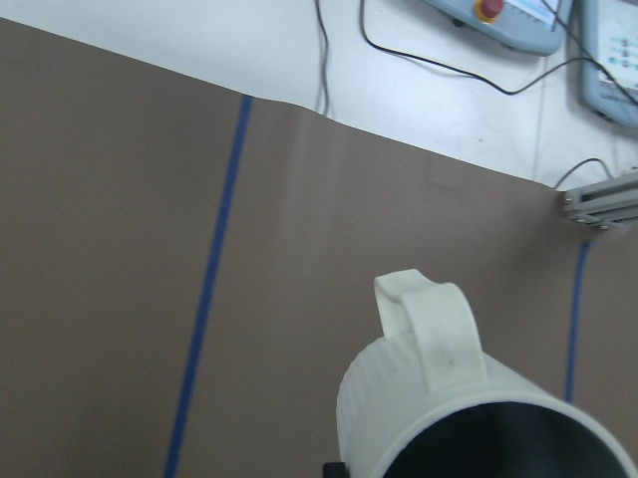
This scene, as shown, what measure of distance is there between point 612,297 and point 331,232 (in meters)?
0.344

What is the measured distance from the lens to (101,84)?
16.41 inches

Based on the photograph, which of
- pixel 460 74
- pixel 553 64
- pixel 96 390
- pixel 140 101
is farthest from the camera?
pixel 553 64

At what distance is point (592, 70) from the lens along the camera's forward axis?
0.661 m

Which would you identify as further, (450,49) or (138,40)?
(450,49)

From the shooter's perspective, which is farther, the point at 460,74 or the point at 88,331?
the point at 460,74

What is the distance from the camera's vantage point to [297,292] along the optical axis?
17.45 inches

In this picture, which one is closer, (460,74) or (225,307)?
(225,307)

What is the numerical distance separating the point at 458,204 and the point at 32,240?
40.7 centimetres

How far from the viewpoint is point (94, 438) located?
1.269ft

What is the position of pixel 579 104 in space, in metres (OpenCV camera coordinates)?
(0.384, -0.203, 0.682)

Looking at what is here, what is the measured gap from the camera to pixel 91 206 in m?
0.405

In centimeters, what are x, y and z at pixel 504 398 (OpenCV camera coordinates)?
(5.7, 4.8, 14.1)

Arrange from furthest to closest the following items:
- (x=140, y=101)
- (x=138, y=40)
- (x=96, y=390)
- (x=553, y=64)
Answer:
(x=553, y=64) → (x=138, y=40) → (x=140, y=101) → (x=96, y=390)

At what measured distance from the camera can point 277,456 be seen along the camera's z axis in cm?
42.2

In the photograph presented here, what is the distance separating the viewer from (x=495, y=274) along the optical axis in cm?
49.9

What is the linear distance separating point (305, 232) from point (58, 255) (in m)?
0.218

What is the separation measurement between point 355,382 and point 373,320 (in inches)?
11.43

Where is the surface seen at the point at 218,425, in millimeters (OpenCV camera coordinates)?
(-89, 164, 412)

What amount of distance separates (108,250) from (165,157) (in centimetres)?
9.7

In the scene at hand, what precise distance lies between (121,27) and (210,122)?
0.657 ft

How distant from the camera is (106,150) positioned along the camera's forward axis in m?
0.413

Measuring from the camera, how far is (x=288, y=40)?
1.904ft
